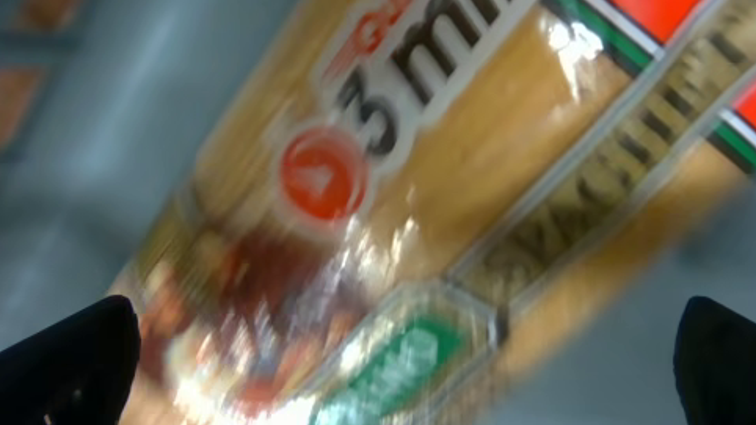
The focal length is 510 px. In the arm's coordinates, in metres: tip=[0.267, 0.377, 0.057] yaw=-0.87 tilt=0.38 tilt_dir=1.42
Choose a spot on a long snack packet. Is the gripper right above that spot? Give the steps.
Long snack packet: at (579, 29)
Going straight down, the gripper lands at: (400, 315)
Gap right in the picture ≈ 0.029 m
Gap up in the picture ≈ 0.055 m
Picture right, in the arm's axes = (cos(yaw), sin(yaw)) = (cos(-0.87), sin(-0.87)) = (0.645, -0.764)
Picture up, in the arm's axes = (-sin(yaw), cos(yaw)) = (0.764, 0.645)
Move = gap right × picture right + gap up × picture up = 0.029 × (0.645, -0.764) + 0.055 × (0.764, 0.645) = (0.061, 0.013) m
New position = tip + move = (0.267, 0.377) + (0.061, 0.013) = (0.328, 0.390) m
Length of the move = √(0.061² + 0.013²) = 0.062 m
Lined up (within 0.02 m)? 0.062 ≥ 0.02, so no
